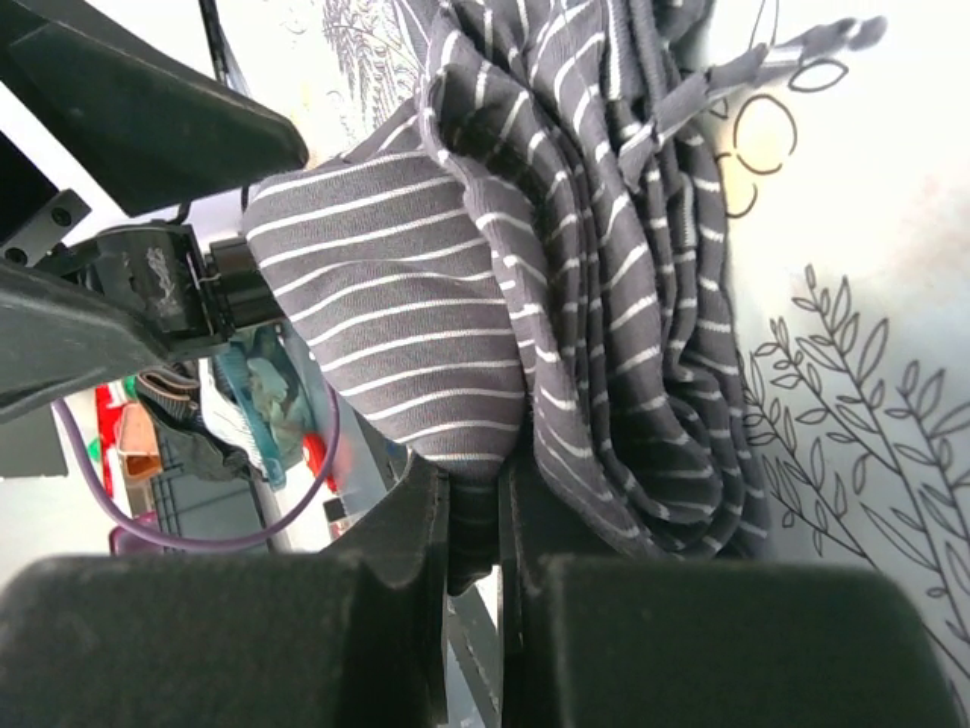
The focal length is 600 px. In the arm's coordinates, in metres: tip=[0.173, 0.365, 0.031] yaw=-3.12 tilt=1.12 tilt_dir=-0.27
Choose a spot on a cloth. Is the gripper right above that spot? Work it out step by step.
Cloth: at (513, 251)
Spot straight below the gripper: (541, 426)
Offset right in the image ≈ 0.020 m (measured parallel to the ground, though from here the point appears left of the landing spot)
Offset up in the image ≈ 0.061 m
Image right, in the arm's axes = (cos(yaw), sin(yaw)) = (cos(-3.12), sin(-3.12)) = (-1.000, -0.022)
Image up, in the arm's axes = (-sin(yaw), cos(yaw)) = (0.022, -1.000)
Move = offset right × image right + offset up × image up = 0.020 × (-1.000, -0.022) + 0.061 × (0.022, -1.000) = (-0.019, -0.061) m
Target = tip + move = (0.173, 0.365) + (-0.019, -0.061) = (0.154, 0.304) m
Distance to move = √((-0.019)² + (-0.061)²) = 0.064 m
Lined up (within 0.02 m)? 0.064 ≥ 0.02, so no
